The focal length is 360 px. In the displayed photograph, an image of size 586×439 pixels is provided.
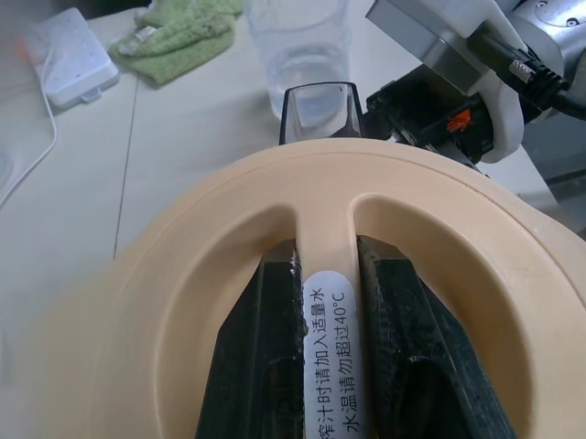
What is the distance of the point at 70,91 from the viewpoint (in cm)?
42.7

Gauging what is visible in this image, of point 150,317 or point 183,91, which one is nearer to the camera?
point 150,317

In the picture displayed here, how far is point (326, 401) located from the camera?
6.8 centimetres

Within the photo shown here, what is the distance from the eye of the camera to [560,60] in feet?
0.52

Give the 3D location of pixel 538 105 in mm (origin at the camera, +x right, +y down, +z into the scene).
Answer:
(87, -40, 124)

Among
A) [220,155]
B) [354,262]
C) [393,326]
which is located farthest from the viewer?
[220,155]

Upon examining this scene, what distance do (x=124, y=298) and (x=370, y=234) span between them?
0.224ft

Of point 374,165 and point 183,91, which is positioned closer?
point 374,165

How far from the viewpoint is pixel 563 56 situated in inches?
6.25

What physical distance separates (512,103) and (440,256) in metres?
0.10

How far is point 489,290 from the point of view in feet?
0.28

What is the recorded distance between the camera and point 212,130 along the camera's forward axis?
0.37 meters

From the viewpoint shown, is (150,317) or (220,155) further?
(220,155)

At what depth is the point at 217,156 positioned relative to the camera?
35.2cm

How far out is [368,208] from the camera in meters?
0.10

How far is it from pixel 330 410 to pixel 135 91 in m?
0.44

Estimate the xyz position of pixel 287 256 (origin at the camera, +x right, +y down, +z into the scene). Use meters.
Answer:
(0.000, 0.009, 0.083)

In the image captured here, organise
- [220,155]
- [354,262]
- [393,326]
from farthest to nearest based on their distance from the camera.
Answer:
[220,155] → [354,262] → [393,326]

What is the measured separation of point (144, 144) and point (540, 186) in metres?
0.37

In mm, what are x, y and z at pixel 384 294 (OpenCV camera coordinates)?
(17, 14, 66)

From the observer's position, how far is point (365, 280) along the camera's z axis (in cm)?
8.2

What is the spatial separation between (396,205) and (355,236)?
0.59 inches

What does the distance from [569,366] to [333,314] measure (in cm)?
4.9
